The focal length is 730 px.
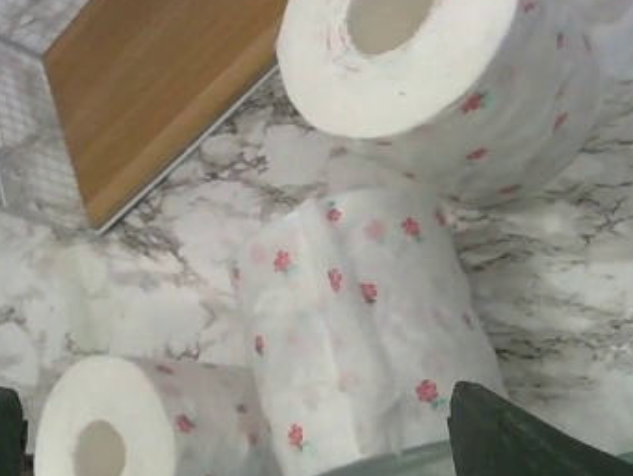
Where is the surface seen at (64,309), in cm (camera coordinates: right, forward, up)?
(-20.6, 57.8, -5.8)

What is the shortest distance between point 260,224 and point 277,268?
15.4 centimetres

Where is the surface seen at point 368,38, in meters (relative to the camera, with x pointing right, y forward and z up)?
(0.021, 0.315, 0.083)

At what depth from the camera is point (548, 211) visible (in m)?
0.371

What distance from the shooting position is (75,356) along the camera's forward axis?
0.559m

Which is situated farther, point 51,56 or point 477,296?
point 51,56

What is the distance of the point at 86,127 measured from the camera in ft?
1.916

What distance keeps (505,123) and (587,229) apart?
8.1cm

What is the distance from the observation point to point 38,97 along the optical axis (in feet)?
2.164

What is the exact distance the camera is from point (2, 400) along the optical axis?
130 millimetres

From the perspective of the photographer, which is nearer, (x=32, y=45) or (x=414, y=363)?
(x=414, y=363)

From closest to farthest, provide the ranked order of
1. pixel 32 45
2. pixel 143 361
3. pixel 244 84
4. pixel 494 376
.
pixel 494 376 → pixel 143 361 → pixel 244 84 → pixel 32 45

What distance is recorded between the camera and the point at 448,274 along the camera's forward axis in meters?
0.330

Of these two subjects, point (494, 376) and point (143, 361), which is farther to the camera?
point (143, 361)

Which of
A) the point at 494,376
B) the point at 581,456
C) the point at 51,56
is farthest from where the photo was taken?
the point at 51,56

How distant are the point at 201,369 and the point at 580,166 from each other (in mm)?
219

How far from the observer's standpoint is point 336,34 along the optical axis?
0.321 m

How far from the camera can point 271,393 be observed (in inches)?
12.64

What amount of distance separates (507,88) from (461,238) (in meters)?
0.116

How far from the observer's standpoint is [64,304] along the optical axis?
1.900 feet

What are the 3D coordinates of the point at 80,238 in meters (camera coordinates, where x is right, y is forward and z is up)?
(-0.192, 0.584, -0.001)

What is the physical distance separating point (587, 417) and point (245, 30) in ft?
1.061

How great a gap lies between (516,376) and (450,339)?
0.073m
